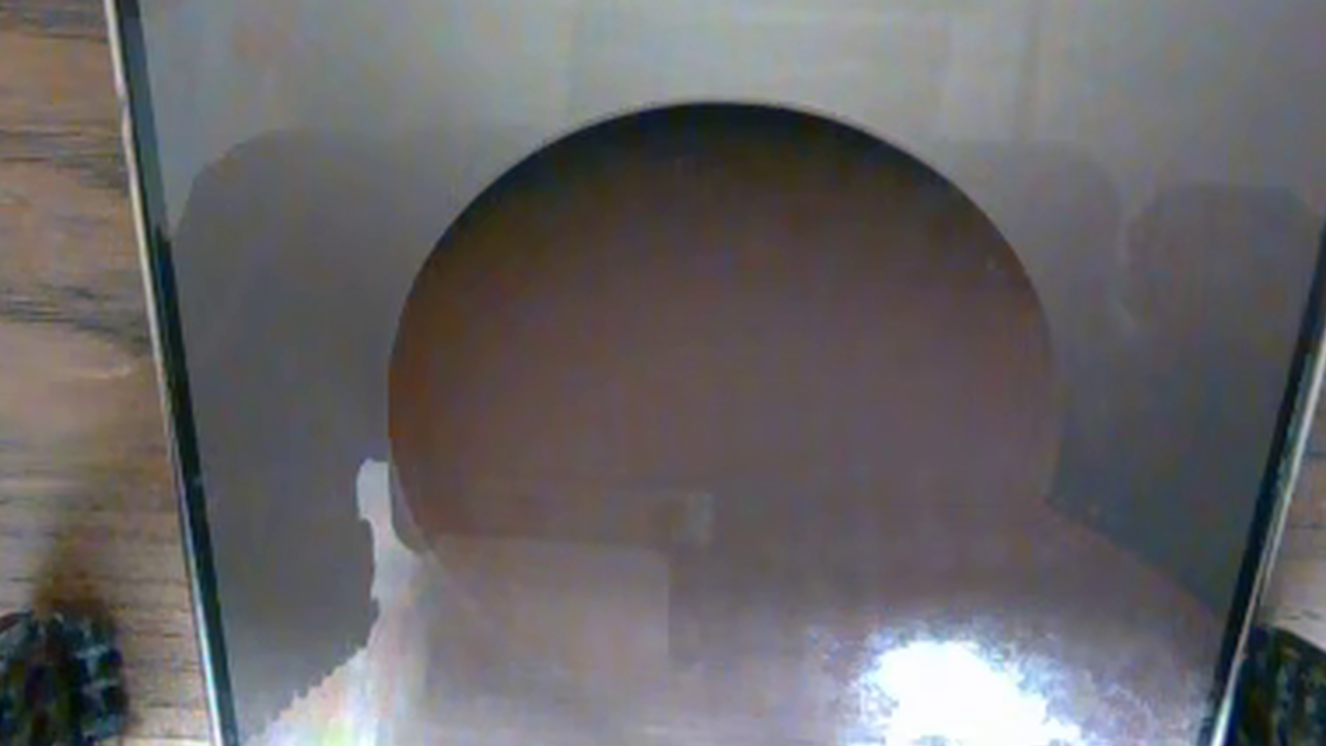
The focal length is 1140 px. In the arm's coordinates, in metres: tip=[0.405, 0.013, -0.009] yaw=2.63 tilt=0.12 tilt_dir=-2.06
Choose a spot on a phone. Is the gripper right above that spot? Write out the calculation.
Phone: pixel (753, 285)
Going straight down, the gripper lands at: (665, 687)
Gap right in the picture ≈ 0.006 m
Gap up in the picture ≈ 0.038 m
Picture right, in the arm's axes = (cos(yaw), sin(yaw)) = (cos(2.63), sin(2.63)) = (-0.872, 0.490)
Picture up, in the arm's axes = (-sin(yaw), cos(yaw)) = (-0.490, -0.872)
Move = gap right × picture right + gap up × picture up = 0.006 × (-0.872, 0.490) + 0.038 × (-0.490, -0.872) = (-0.024, -0.030) m
Target = tip + move = (0.405, 0.013) + (-0.024, -0.030) = (0.381, -0.017) m
Distance to move = √((-0.024)² + (-0.030)²) = 0.038 m
Lined up (within 0.02 m)? 0.038 ≥ 0.02, so no
